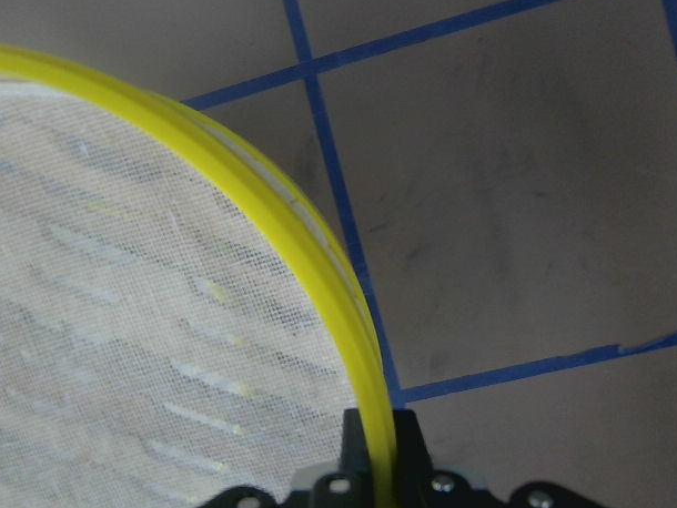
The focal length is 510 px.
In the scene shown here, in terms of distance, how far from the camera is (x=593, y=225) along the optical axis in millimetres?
344

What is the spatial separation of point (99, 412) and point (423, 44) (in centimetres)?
29.7

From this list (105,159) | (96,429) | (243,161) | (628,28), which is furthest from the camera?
(628,28)

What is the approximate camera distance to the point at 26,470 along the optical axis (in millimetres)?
178

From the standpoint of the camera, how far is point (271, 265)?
15.3 cm

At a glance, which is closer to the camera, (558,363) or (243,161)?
(243,161)

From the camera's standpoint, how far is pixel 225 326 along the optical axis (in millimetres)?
162

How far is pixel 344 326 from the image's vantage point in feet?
0.415

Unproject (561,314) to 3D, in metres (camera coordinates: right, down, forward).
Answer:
(0.153, 0.042, 0.351)

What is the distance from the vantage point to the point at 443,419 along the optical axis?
0.367 meters

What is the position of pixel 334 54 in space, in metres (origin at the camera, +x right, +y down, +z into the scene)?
(-0.003, -0.139, 0.356)

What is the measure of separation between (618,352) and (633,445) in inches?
2.61

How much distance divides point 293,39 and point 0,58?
0.874 feet

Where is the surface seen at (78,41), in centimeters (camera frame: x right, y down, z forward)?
(-19.3, -15.7, 37.8)

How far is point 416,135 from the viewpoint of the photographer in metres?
0.354

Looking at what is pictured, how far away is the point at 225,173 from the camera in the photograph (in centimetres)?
12.3

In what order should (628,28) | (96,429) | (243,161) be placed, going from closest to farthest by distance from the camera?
(243,161) → (96,429) → (628,28)

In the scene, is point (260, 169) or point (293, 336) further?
point (293, 336)

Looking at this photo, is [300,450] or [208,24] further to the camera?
[208,24]

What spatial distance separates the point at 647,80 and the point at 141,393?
35.2 cm

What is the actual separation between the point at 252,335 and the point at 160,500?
72 mm

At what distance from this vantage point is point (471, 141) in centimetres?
34.9
